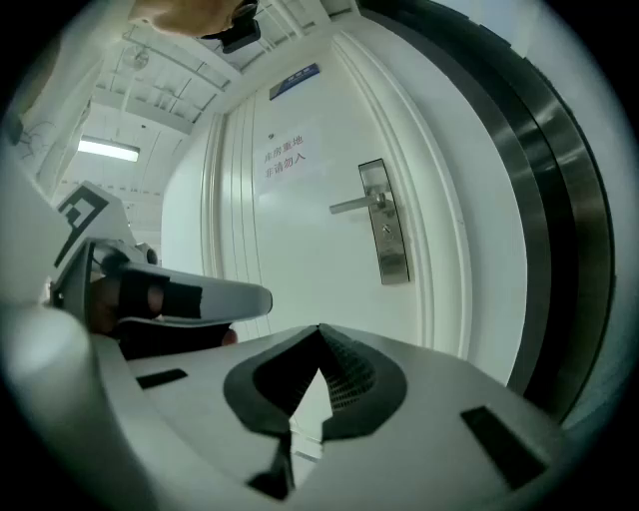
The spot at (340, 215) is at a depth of 41.7 cm.
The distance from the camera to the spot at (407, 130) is 28.3 cm.
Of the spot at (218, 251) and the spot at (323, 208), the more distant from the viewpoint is the spot at (218, 251).
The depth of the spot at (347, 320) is 40.8 cm.
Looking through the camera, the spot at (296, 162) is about 48.1 cm away.
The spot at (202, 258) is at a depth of 65.7 cm.
